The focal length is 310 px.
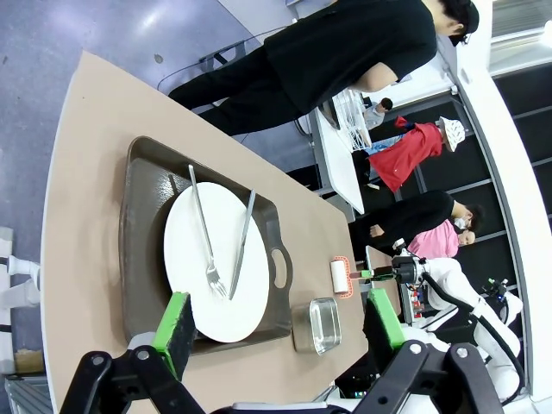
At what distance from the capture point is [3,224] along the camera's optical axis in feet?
2.708

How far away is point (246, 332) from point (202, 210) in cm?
20.9

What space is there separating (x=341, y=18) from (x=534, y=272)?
13.171ft

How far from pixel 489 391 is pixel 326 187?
134.9 cm

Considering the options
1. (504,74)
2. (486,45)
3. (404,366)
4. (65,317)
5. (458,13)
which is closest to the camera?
(404,366)

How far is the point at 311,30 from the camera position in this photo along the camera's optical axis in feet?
3.329

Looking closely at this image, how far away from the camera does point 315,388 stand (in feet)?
2.216

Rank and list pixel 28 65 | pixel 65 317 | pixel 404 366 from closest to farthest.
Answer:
pixel 404 366 → pixel 65 317 → pixel 28 65

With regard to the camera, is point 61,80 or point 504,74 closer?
point 61,80

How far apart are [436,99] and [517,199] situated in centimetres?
199.0

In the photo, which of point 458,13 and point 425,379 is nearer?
point 425,379

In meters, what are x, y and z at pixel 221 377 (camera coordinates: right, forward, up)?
(-0.083, 0.431, -0.254)

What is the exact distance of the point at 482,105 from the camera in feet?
12.051

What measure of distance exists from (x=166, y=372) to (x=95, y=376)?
0.025 meters

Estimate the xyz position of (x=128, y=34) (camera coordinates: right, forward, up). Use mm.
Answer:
(-907, 1576, 1102)

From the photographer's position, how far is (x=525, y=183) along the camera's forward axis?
10.640 feet

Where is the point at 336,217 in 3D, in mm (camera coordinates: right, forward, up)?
(234, 1180, -22)

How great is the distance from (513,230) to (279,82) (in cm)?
385.6

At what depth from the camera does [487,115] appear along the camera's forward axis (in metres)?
3.624

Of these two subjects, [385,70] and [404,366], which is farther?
[385,70]

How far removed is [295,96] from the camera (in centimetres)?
113.3

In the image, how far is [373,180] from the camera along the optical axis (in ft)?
8.030

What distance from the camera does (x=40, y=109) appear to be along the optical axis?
1029mm
